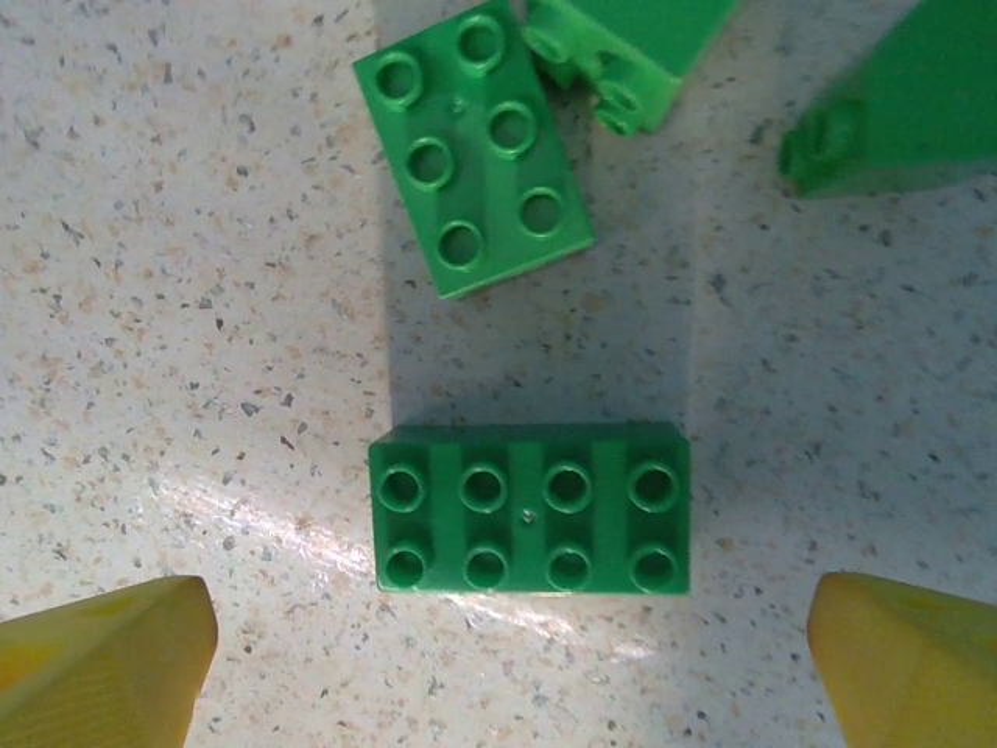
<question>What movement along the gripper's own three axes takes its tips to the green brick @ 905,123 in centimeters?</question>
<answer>right by 6.2 cm, then up by 6.6 cm, then forward by 3.6 cm</answer>
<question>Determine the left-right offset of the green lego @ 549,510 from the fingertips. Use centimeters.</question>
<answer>right by 0.8 cm</answer>
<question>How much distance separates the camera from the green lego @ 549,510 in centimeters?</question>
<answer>12.0 cm</answer>
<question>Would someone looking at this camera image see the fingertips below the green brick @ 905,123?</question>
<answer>yes</answer>
